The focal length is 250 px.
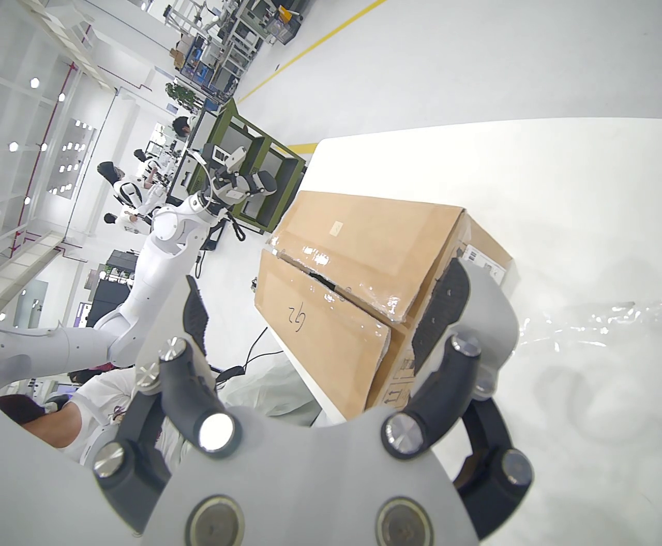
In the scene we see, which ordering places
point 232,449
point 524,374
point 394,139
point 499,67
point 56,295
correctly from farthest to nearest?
point 56,295
point 499,67
point 394,139
point 524,374
point 232,449

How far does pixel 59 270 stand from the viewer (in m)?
5.02

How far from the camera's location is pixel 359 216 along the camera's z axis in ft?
1.04

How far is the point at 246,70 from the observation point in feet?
17.53

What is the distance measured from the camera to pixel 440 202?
1.337ft

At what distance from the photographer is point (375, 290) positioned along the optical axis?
0.26m

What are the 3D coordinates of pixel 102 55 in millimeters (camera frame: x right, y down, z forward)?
(-4875, -4666, 4977)

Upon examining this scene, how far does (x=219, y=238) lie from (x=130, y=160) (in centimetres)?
427.8

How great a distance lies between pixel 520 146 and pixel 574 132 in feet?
0.21

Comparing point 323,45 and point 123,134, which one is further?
point 123,134

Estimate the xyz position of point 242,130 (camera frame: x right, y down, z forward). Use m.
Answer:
(-0.596, -1.014, 1.855)

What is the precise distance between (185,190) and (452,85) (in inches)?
72.85

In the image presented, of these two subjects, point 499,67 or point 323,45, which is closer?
point 499,67

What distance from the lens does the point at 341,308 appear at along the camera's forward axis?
28.5cm

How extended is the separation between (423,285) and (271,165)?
203.7cm

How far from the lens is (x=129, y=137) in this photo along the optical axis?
549.3cm

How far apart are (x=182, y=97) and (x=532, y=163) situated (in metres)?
7.33

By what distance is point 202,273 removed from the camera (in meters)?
3.48

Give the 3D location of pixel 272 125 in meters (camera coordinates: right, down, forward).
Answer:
(-0.594, -1.698, 3.004)

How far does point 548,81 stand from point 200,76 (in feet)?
21.91

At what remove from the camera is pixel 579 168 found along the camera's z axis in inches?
10.57

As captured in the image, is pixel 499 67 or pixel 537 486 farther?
pixel 499 67

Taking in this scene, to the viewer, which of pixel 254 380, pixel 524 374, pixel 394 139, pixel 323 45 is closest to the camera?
pixel 524 374
